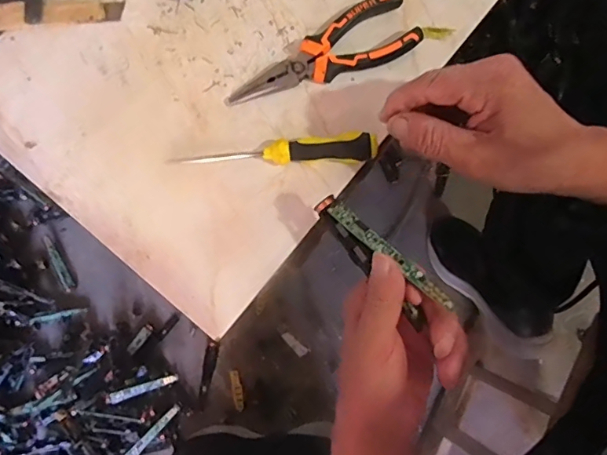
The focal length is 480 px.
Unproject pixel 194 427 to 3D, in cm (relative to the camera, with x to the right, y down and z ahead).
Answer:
(-16.6, 30.2, 74.6)

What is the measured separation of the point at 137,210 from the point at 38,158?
87 millimetres

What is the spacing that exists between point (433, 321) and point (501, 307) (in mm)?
414

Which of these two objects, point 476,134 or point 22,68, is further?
point 22,68

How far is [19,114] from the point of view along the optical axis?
1.194 ft

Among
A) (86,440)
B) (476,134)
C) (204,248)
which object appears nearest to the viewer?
(476,134)

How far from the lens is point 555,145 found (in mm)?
272

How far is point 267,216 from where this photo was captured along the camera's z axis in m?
0.36

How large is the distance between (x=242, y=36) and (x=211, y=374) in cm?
55.2

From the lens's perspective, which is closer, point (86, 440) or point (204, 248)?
point (204, 248)

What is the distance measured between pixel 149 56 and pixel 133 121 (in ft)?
0.18

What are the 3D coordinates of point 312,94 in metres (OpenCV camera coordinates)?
(0.008, -0.108, 0.378)

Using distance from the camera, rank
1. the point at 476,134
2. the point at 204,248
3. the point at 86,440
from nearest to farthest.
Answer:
the point at 476,134
the point at 204,248
the point at 86,440

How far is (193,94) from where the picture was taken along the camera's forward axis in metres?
0.37

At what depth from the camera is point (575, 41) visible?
0.74 m

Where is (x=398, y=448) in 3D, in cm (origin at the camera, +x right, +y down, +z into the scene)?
(5.8, 13.5, 30.3)

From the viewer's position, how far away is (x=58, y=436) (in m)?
0.74

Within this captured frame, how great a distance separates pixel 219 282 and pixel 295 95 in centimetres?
15.9

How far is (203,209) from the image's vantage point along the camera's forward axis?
35.8 centimetres

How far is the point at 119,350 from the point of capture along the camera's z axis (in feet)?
2.43

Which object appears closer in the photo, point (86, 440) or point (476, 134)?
point (476, 134)

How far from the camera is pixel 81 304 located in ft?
2.59

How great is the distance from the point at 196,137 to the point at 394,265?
18.1 cm
